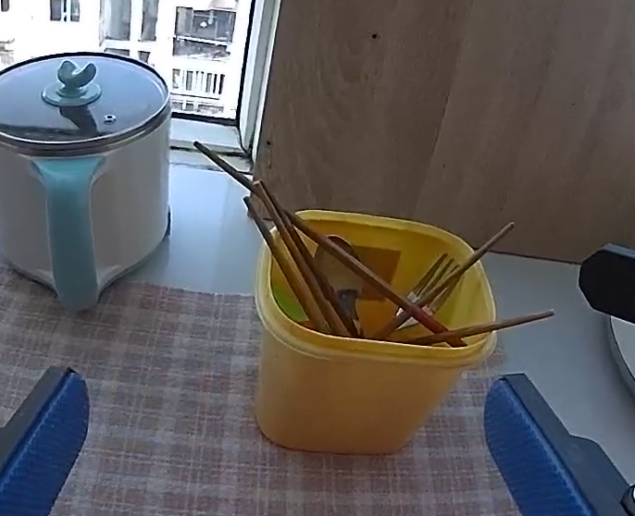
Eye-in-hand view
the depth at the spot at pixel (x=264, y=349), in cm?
About 34.5 cm.
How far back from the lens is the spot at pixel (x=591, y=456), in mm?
About 87 mm.
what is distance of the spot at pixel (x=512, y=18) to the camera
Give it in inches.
About 19.0 in.
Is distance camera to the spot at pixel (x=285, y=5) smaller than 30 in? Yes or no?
Yes.
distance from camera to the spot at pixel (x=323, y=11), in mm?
About 476 mm.
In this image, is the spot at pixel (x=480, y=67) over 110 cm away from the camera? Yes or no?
No.
